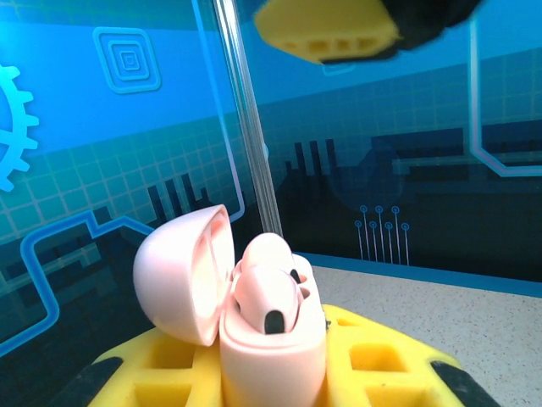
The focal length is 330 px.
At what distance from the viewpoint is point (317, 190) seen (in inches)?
32.68

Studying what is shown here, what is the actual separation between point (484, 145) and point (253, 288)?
0.664m

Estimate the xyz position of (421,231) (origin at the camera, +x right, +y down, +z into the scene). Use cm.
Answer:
(32.4, 6.0, 70.8)

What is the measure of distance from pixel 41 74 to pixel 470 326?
2.601ft

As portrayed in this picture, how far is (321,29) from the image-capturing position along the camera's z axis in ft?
0.486

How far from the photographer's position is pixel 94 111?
1.879 ft

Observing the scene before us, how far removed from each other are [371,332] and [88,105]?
62.8cm

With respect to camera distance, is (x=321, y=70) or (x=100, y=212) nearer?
(x=100, y=212)

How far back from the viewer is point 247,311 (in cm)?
6.1

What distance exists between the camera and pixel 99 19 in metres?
0.577

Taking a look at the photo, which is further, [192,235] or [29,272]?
[29,272]

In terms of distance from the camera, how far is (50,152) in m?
0.521

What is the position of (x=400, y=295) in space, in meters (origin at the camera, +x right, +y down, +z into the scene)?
(0.254, 0.181, 0.644)

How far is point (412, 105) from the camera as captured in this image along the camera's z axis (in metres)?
0.634

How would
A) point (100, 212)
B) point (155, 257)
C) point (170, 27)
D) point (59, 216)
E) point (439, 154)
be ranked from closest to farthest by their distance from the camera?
point (155, 257), point (59, 216), point (100, 212), point (439, 154), point (170, 27)

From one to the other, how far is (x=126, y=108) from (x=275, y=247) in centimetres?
63.0

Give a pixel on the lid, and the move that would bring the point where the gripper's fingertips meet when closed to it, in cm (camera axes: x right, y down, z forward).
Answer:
(181, 271), offset (-1.6, -2.3, -3.8)

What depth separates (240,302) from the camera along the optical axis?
6.3cm
